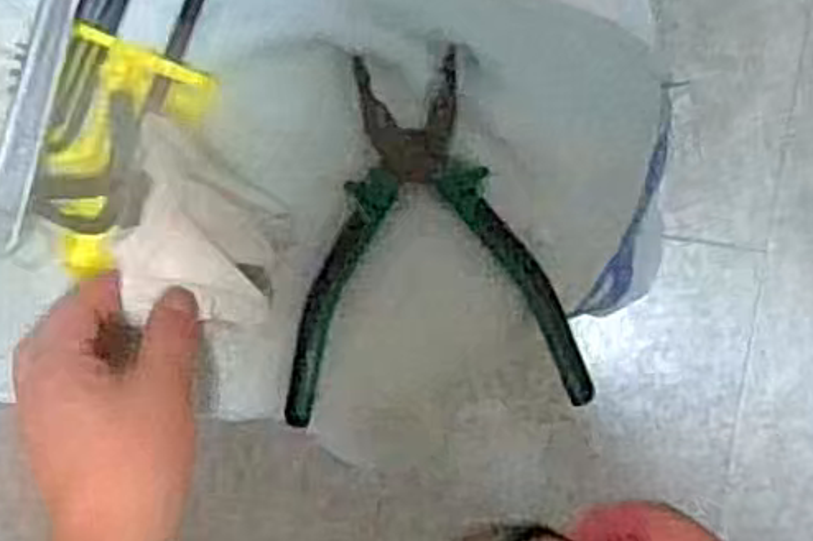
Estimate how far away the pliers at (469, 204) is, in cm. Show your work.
Opposite edges: (355, 57), (587, 404)
True span across the line of sight ≈ 19.6 cm
Span in the image = √((587 - 355)² + (404 - 57)²) = 417 px
Focal length ≈ 1050 px
Distance from the camera = focal length · true span / span in the image = 1050 · 19.6 / 417 = 49.4 cm
